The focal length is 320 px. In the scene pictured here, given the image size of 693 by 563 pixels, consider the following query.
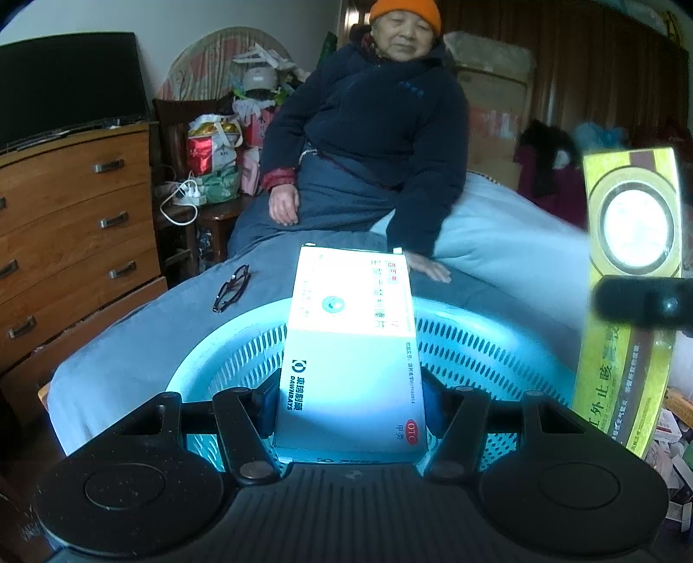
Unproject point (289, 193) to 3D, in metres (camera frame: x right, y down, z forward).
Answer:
(-0.169, -0.272, 0.827)

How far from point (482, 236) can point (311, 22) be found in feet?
7.536

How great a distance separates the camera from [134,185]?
3.106ft

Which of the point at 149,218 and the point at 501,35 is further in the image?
the point at 501,35

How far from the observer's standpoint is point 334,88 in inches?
29.33

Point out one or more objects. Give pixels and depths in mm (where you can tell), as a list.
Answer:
- round light-blue slotted plastic basket (485,347)
- flat white-and-pale-blue cardboard medicine box (349,347): 127 mm
- grey-blue quilt (143,342): 408 mm

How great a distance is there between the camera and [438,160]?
29.39 inches

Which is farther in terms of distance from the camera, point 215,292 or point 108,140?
point 108,140

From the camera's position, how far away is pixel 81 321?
87.6 centimetres

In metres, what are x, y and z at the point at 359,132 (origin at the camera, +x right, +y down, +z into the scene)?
(0.019, -0.420, 0.762)

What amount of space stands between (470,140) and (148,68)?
1.857m

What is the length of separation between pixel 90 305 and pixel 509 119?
2201 mm

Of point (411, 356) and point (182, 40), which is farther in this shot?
point (182, 40)

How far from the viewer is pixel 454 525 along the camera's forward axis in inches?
1.73

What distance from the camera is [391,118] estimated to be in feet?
2.380

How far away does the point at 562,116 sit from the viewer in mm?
1583

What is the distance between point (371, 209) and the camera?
85.4 centimetres

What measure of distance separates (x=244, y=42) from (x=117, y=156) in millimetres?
1304
